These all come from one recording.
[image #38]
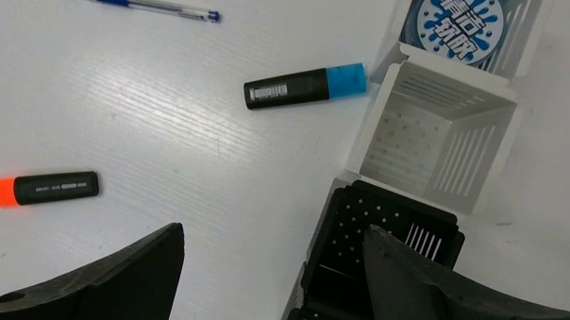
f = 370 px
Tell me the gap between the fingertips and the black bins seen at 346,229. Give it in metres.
Approx. 0.20 m.
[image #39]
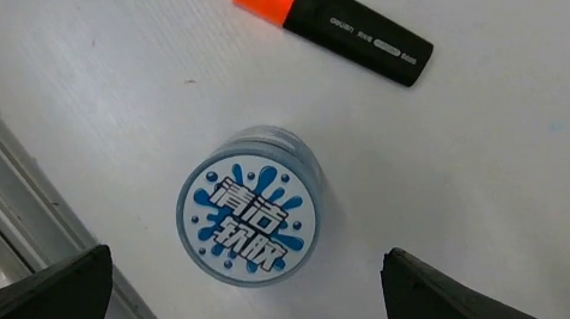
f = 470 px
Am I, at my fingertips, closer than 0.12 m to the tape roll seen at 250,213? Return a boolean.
True
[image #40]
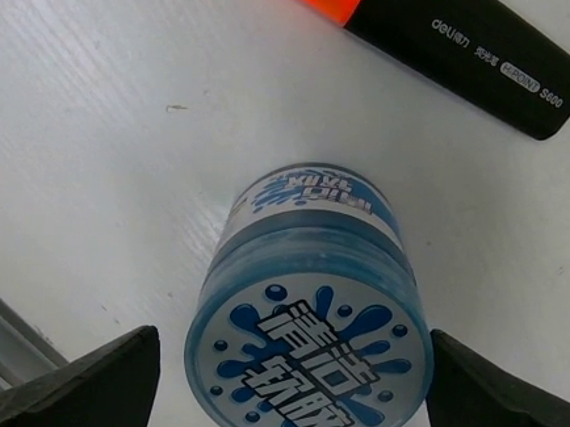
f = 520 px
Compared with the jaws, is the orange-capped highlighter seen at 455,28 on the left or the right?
Right.
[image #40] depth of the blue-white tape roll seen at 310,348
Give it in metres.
Approx. 0.13 m.
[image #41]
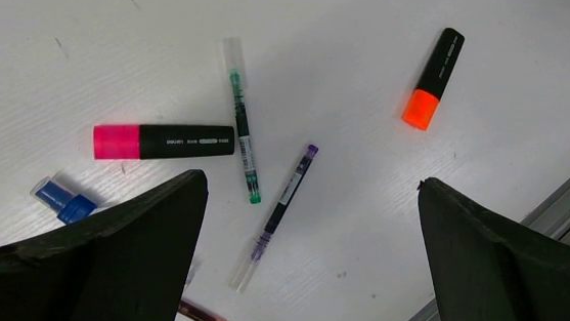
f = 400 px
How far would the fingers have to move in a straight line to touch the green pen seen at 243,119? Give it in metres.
Approx. 0.20 m.
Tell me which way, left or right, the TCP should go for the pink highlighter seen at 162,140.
Left.
